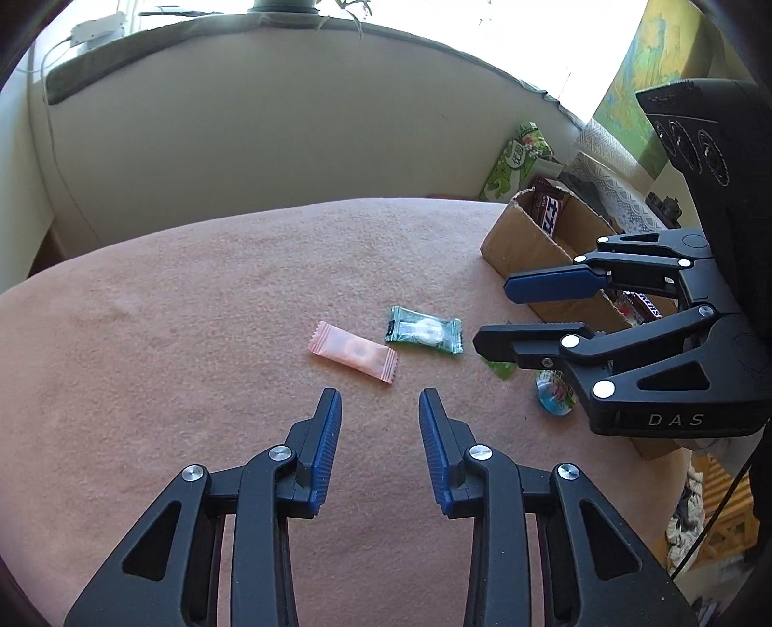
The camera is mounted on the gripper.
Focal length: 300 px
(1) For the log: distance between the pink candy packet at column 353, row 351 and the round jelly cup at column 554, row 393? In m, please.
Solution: 0.128 metres
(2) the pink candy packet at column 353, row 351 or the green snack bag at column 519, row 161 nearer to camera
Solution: the pink candy packet
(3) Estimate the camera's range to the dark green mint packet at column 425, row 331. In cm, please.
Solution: 17.8 centimetres
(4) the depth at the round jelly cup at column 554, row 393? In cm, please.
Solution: 16.1 centimetres
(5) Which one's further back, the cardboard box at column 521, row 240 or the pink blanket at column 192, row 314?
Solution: the cardboard box
